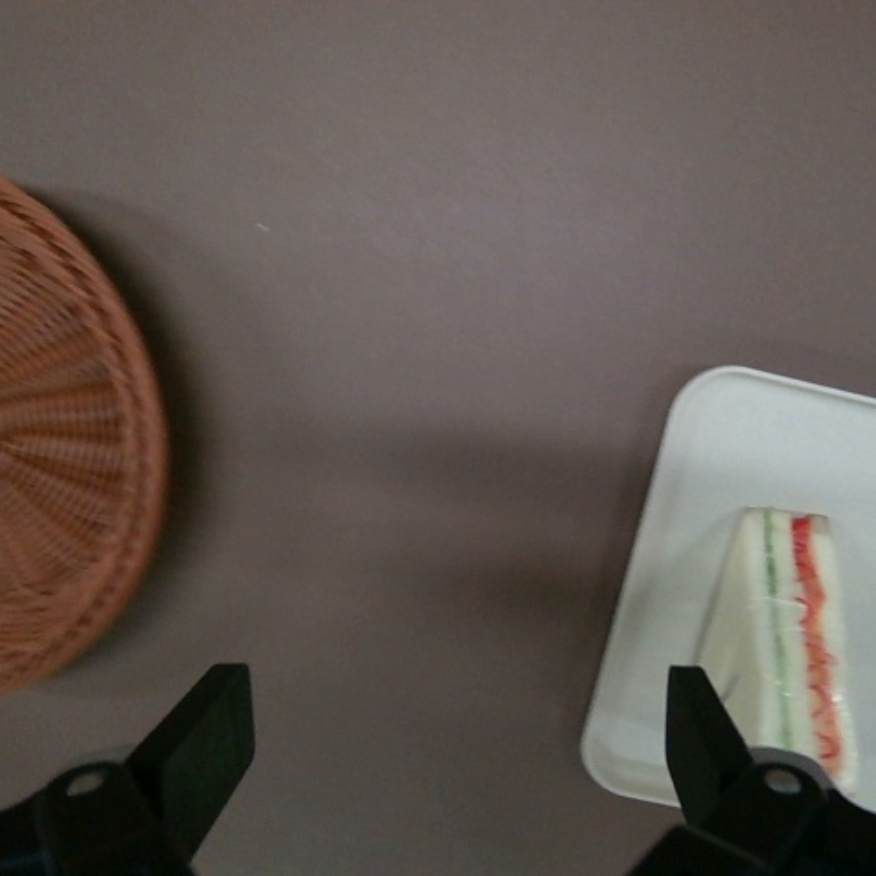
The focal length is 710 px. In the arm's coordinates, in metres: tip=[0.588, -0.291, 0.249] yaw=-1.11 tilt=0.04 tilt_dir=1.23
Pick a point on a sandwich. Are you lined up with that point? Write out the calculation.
Sandwich: pixel (785, 628)
Spot straight below the gripper: (505, 479)
Gap right in the image ≈ 0.138 m
Gap up in the image ≈ -0.063 m
Image right, in the arm's axes = (cos(yaw), sin(yaw)) = (cos(-1.11), sin(-1.11)) = (0.445, -0.896)
Image up, in the arm's axes = (-sin(yaw), cos(yaw)) = (0.896, 0.445)
Move = gap right × image right + gap up × image up = 0.138 × (0.445, -0.896) + (-0.063) × (0.896, 0.445) = (0.005, -0.152) m
Target = tip + move = (0.588, -0.291) + (0.005, -0.152) = (0.593, -0.443) m
Distance to move = √(0.005² + (-0.152)²) = 0.152 m
Lined up (within 0.02 m)? 0.152 ≥ 0.02, so no
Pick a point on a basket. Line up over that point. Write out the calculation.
Basket: pixel (20, 440)
Spot straight below the gripper: (505, 479)
Gap right in the image ≈ -0.269 m
Gap up in the image ≈ 0.027 m
Image right, in the arm's axes = (cos(yaw), sin(yaw)) = (cos(-1.11), sin(-1.11)) = (0.445, -0.896)
Image up, in the arm's axes = (-sin(yaw), cos(yaw)) = (0.896, 0.445)
Move = gap right × image right + gap up × image up = -0.269 × (0.445, -0.896) + 0.027 × (0.896, 0.445) = (-0.096, 0.253) m
Target = tip + move = (0.588, -0.291) + (-0.096, 0.253) = (0.492, -0.038) m
Distance to move = √((-0.096)² + 0.253²) = 0.271 m
Already lined up (within 0.02 m)? 0.271 ≥ 0.02, so no
